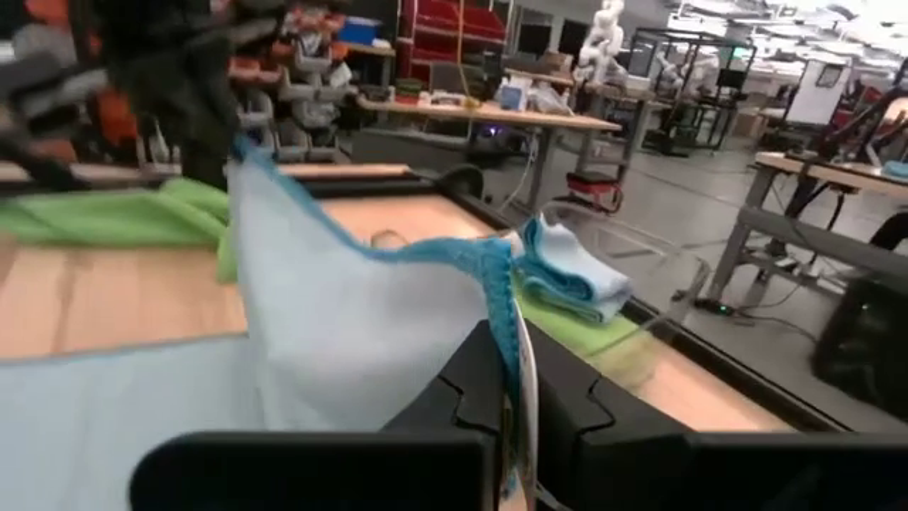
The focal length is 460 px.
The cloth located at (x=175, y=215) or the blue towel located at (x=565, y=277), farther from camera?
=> the cloth
